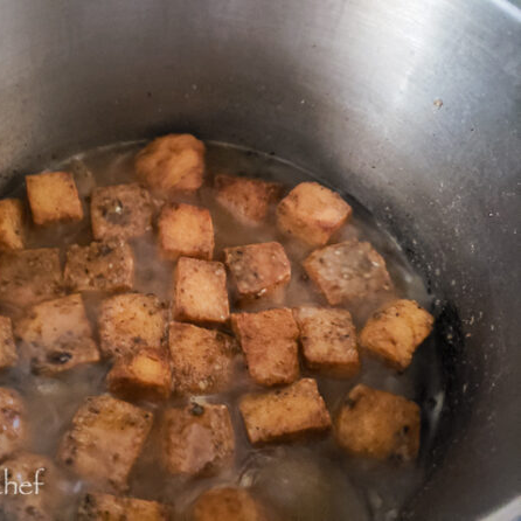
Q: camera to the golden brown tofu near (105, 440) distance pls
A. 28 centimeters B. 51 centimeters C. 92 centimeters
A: A
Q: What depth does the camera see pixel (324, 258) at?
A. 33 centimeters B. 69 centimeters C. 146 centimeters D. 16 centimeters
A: A
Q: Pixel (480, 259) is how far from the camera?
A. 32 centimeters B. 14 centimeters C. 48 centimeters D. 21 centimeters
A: A
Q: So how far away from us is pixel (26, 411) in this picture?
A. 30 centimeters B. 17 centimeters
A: A
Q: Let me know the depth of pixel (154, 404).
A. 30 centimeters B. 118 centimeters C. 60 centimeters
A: A
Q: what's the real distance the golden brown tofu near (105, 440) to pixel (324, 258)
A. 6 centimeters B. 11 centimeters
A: B
